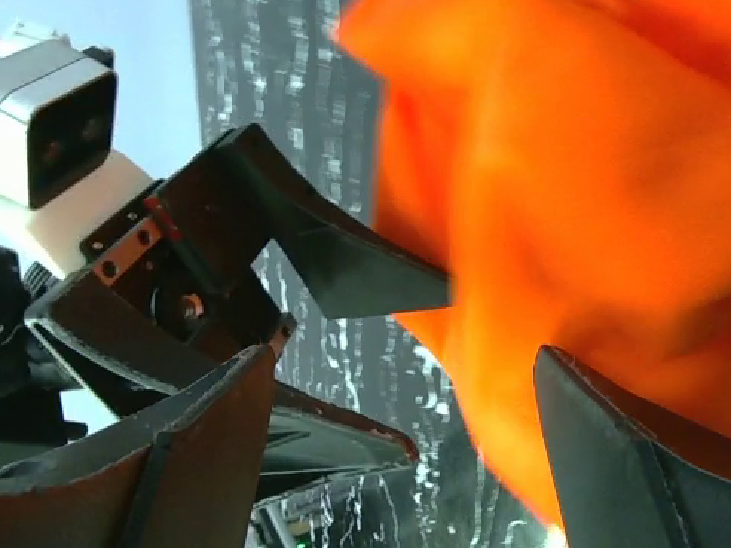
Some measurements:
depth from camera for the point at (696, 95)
13.0 centimetres
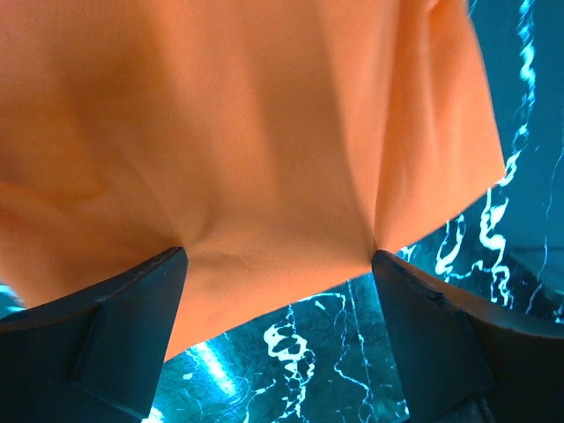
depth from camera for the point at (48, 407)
6.7 centimetres
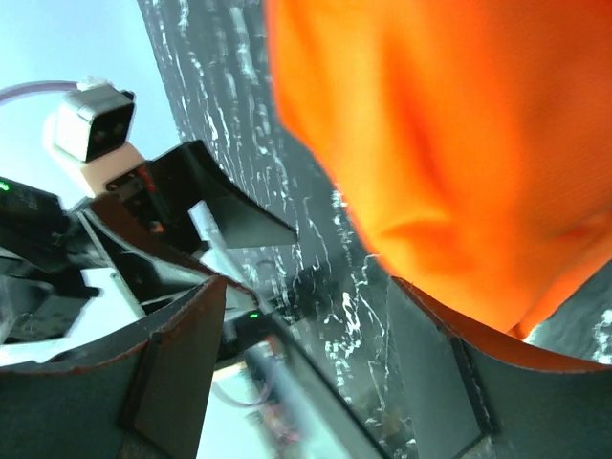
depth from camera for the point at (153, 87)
68.7 centimetres
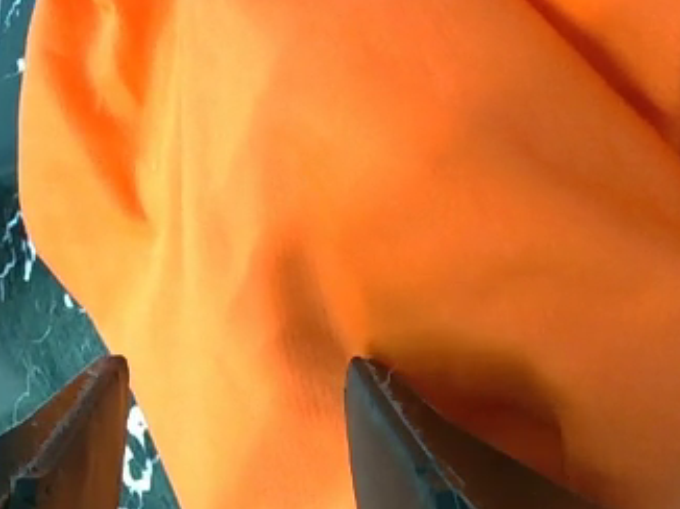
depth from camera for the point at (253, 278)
15.7 centimetres
